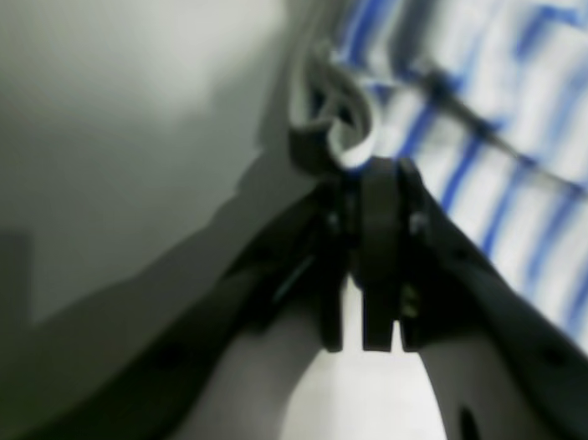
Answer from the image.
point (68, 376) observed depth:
13 centimeters.
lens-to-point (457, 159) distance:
13 centimeters.
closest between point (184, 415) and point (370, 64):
Point (184, 415).
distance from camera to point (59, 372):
13 centimeters.
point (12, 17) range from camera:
12 centimeters.
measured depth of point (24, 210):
12 centimeters.
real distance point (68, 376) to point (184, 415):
9 centimeters.
